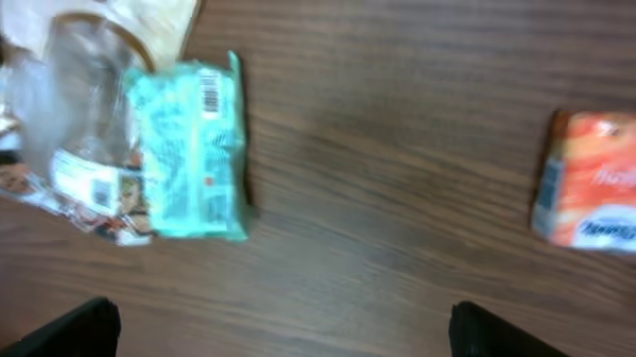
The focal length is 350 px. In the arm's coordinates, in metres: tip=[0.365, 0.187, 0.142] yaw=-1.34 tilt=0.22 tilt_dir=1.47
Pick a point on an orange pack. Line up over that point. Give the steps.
Orange pack: at (588, 197)
Where the gripper would land: (339, 165)
Gap right in the image ≈ 0.133 m
Gap up in the image ≈ -0.001 m
Image right, in the arm's axes = (cos(yaw), sin(yaw)) = (cos(-1.34), sin(-1.34)) = (0.229, -0.973)
Image up, in the arm's axes = (-sin(yaw), cos(yaw)) = (0.973, 0.229)
Move = gap right * image right + gap up * image up = 0.133 * (0.229, -0.973) + (-0.001) * (0.973, 0.229) = (0.029, -0.130) m
Goal = tip + move = (0.365, 0.187) + (0.029, -0.130) = (0.394, 0.057) m
Length of the move = sqrt(0.029^2 + (-0.130)^2) = 0.133 m
Lined up already (within 0.02 m)? 0.133 >= 0.02, so no
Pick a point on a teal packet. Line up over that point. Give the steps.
Teal packet: at (189, 149)
Where the gripper would land: (339, 165)
Gap right in the image ≈ -0.102 m
Gap up in the image ≈ 0.009 m
Image right, in the arm's axes = (cos(yaw), sin(yaw)) = (cos(-1.34), sin(-1.34)) = (0.229, -0.973)
Image up, in the arm's axes = (-sin(yaw), cos(yaw)) = (0.973, 0.229)
Move = gap right * image right + gap up * image up = -0.102 * (0.229, -0.973) + 0.009 * (0.973, 0.229) = (-0.015, 0.101) m
Goal = tip + move = (0.365, 0.187) + (-0.015, 0.101) = (0.350, 0.288) m
Length of the move = sqrt((-0.015)^2 + 0.101^2) = 0.102 m
Lined up already (within 0.02 m)? 0.102 >= 0.02, so no
